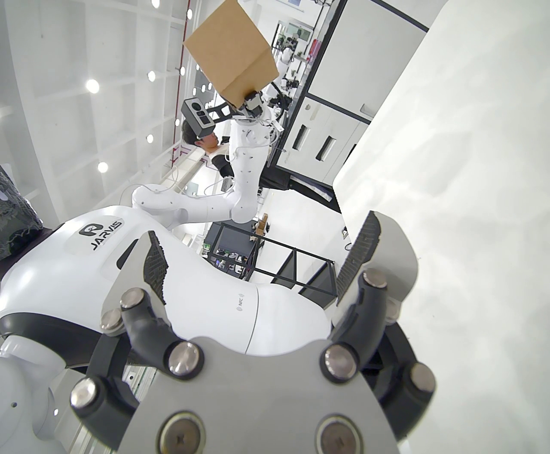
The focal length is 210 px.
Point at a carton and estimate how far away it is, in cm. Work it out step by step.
Position in the image: (233, 56)
Endpoints: (205, 74), (260, 33)
Size in pixels = √((260 − 205)² + (74 − 33)²) = 69 px
Real size ≈ 8.1 cm
Depth = focal length × real size ÷ size in pixels = 210 × 8.1 ÷ 69 = 24.7 cm
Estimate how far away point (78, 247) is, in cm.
31.9
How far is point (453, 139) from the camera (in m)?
0.33
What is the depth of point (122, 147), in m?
4.88
